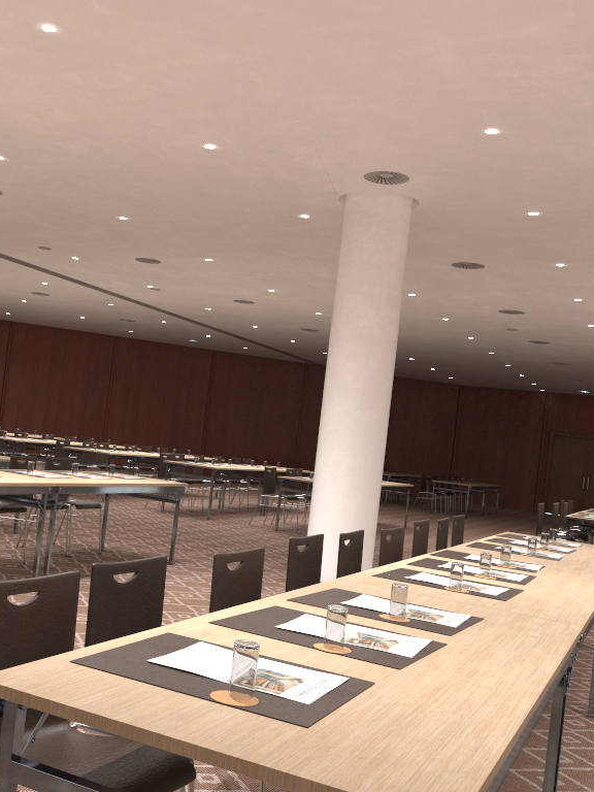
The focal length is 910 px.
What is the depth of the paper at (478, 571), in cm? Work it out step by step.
Edge pixels: (440, 564), (525, 579)
Physical size ≈ 44.0 cm
Size in the image = sqrt((525 - 440)^2 + (579 - 564)^2) = 86 px
Distance = focal length * physical size / size in the image = 910 * 44.0 / 86 = 465.6 cm
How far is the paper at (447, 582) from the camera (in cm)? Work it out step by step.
Edge pixels: (412, 575), (502, 593)
Physical size ≈ 41.3 cm
Size in the image = sqrt((502 - 412)^2 + (593 - 575)^2) = 92 px
Distance = focal length * physical size / size in the image = 910 * 41.3 / 92 = 408.5 cm
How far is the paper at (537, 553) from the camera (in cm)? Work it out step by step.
Edge pixels: (511, 549), (561, 557)
Physical size ≈ 33.9 cm
Size in the image = sqrt((561 - 511)^2 + (557 - 549)^2) = 51 px
Distance = focal length * physical size / size in the image = 910 * 33.9 / 51 = 604.9 cm
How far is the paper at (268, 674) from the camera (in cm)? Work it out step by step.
Edge pixels: (148, 660), (348, 679)
Physical size ≈ 47.3 cm
Size in the image = sqrt((348 - 148)^2 + (679 - 660)^2) = 201 px
Distance = focal length * physical size / size in the image = 910 * 47.3 / 201 = 214.1 cm
